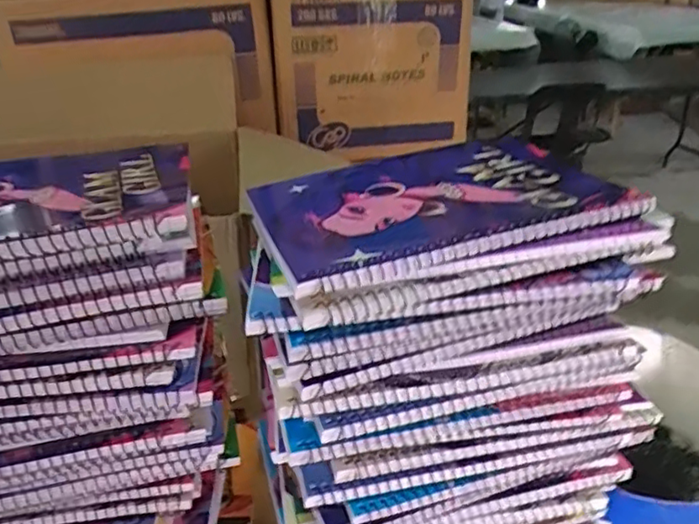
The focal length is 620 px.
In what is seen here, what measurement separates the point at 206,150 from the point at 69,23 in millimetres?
357

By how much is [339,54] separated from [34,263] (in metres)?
0.93

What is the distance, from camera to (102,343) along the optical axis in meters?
0.33

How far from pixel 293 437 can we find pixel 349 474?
0.04 metres

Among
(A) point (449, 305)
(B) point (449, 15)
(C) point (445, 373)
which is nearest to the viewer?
(A) point (449, 305)

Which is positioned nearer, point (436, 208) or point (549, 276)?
point (549, 276)

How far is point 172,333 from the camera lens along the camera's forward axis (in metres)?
0.33

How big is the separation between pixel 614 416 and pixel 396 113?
0.94m

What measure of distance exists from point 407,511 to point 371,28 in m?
0.98

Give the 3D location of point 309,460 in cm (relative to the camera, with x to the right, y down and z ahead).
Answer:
(-2.0, 10.2, 31.8)

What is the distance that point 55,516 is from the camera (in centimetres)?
38.5

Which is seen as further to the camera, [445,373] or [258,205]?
[258,205]

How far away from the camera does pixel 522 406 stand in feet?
1.12

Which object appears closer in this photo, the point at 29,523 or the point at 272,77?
the point at 29,523

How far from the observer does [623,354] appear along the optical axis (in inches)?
13.36

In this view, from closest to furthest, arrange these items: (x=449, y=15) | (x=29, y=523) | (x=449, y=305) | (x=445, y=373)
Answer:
(x=449, y=305) → (x=445, y=373) → (x=29, y=523) → (x=449, y=15)

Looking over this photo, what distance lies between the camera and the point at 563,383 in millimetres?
345

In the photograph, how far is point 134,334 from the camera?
0.33 metres

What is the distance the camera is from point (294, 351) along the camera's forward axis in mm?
298

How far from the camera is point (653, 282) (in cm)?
32.0

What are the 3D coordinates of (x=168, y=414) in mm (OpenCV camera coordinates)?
(-101, 85, 345)

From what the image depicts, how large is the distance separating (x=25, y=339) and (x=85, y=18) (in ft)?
2.96

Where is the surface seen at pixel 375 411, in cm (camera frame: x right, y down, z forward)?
(1.3, 7.7, 31.9)
